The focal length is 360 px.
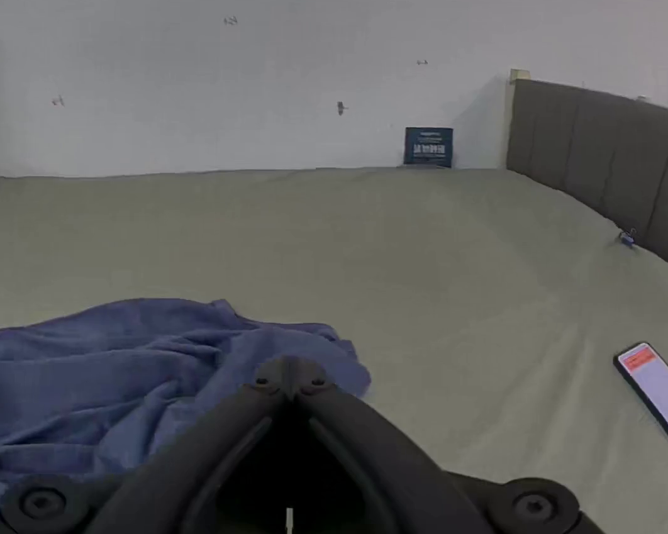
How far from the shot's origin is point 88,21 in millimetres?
756

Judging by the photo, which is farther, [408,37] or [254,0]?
[408,37]

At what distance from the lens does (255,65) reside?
3.069ft

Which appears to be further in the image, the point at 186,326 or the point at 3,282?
the point at 3,282

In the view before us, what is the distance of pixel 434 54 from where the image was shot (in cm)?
98.5

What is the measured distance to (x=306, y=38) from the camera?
2.999ft

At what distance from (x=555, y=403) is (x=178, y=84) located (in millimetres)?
1173

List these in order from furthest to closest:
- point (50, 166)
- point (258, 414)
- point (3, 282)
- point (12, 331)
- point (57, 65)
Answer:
point (50, 166) → point (57, 65) → point (3, 282) → point (12, 331) → point (258, 414)

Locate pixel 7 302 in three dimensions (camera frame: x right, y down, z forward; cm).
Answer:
(-50.6, 8.4, 40.7)

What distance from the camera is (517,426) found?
0.328m

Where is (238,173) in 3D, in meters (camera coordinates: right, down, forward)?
(-0.288, -0.279, 1.021)

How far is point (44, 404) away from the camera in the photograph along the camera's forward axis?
0.908ft

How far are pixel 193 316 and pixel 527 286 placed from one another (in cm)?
48.7

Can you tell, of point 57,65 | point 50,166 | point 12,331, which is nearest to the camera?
point 12,331

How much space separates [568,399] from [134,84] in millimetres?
1274

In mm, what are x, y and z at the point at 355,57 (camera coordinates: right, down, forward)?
(79, -634, 964)

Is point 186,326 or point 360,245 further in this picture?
point 360,245

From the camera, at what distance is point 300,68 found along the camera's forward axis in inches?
37.79

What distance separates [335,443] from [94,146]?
128.5 cm

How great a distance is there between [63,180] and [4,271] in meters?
0.649

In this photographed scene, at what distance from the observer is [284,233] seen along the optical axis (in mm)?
670

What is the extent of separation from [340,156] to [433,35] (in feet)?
1.673

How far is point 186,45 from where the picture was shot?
2.844 ft
